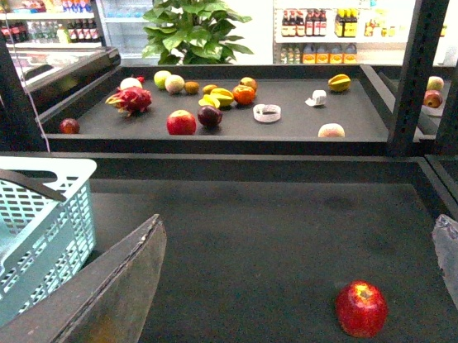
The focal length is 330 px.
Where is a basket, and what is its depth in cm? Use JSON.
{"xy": [46, 233], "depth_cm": 48.2}
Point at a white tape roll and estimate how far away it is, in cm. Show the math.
Location: (265, 113)
Endpoints: (254, 113), (280, 113)
Size in pixels = 280 - 254 = 26 px
Real size ~ 9.5 cm
Distance from the camera = focal length * real size / size in pixels = 330 * 9.5 / 26 = 120.6 cm
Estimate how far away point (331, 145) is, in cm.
90.0
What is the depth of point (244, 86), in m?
1.32
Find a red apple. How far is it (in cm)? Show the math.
Location: (360, 303)
Endpoints: (342, 328), (379, 292)
Size in pixels = sqrt((379 - 342)**2 + (328 - 292)**2) = 52 px
Real size ~ 7.9 cm
Distance from the camera = focal length * real size / size in pixels = 330 * 7.9 / 52 = 50.1 cm
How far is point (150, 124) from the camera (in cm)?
115.6
